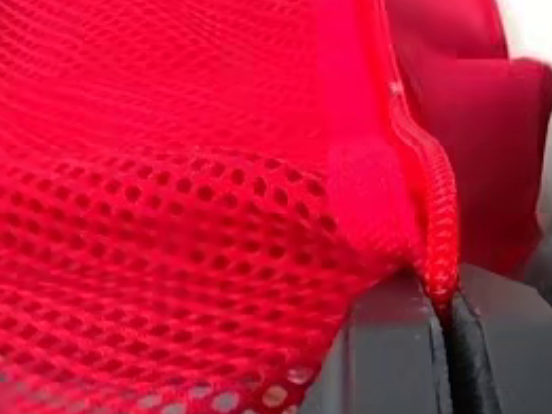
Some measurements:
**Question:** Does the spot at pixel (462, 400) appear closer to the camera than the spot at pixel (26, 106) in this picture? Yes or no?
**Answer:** Yes

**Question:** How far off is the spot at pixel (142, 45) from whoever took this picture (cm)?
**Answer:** 18.6cm

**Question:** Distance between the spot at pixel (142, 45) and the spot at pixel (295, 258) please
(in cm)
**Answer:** 8.8cm

